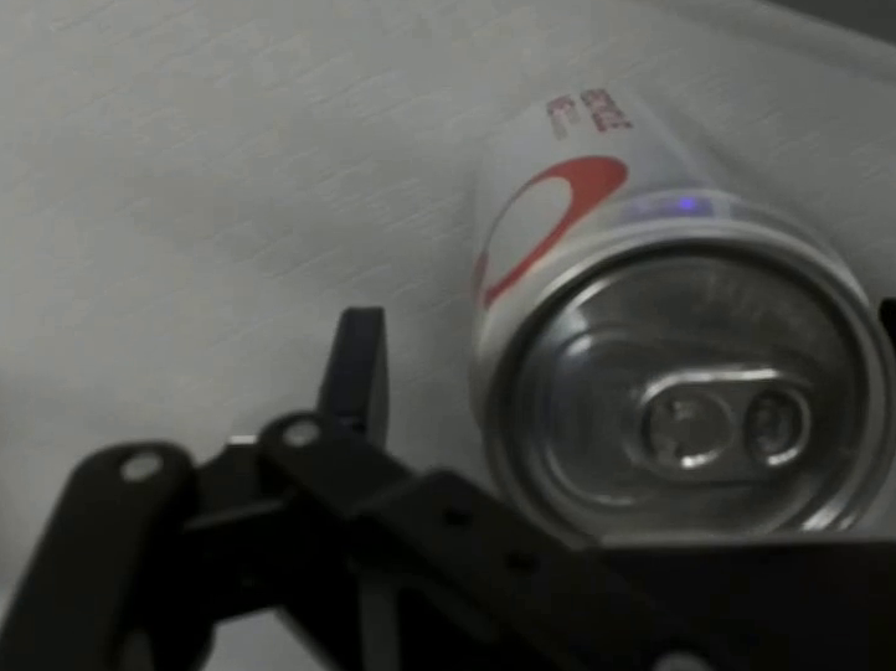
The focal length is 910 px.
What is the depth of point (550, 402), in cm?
11.9
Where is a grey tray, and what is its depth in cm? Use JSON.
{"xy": [129, 46], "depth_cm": 20.6}
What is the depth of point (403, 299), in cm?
22.6
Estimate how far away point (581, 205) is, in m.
0.126
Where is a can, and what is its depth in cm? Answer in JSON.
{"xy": [685, 381], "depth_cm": 11.5}
